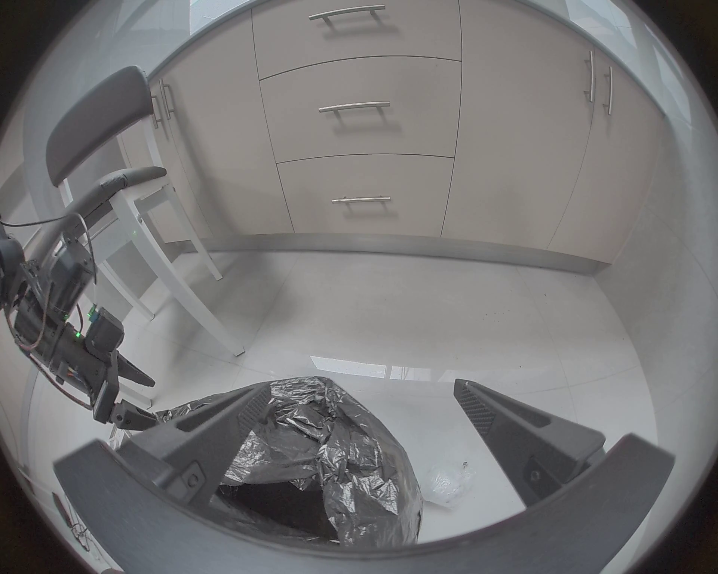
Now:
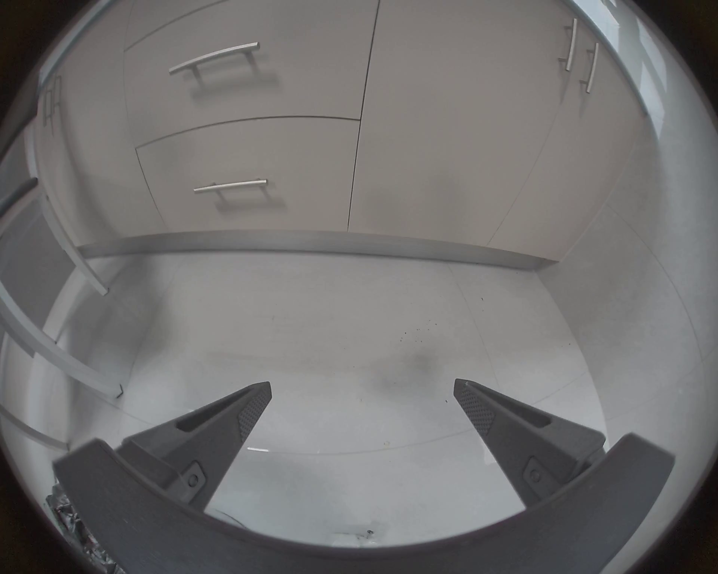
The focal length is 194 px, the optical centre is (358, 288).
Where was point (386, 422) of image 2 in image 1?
[475, 376]
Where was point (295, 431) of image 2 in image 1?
[407, 377]
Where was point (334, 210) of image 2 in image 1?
[432, 221]
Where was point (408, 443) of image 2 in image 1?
hidden
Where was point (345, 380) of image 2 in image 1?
[443, 343]
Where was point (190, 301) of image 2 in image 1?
[312, 285]
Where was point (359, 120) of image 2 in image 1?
[453, 157]
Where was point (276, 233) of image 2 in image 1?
[381, 239]
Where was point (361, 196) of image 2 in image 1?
[453, 210]
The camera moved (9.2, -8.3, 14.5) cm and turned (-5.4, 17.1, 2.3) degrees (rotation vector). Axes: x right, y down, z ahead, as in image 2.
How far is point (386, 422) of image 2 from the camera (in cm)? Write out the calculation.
Same point in image 1: (475, 376)
Lens distortion: too large to triangulate
Estimated depth ≈ 28.7 cm
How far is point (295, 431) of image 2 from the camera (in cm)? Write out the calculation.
Same point in image 1: (407, 377)
Lens distortion: too large to triangulate
Estimated depth ≈ 25.9 cm
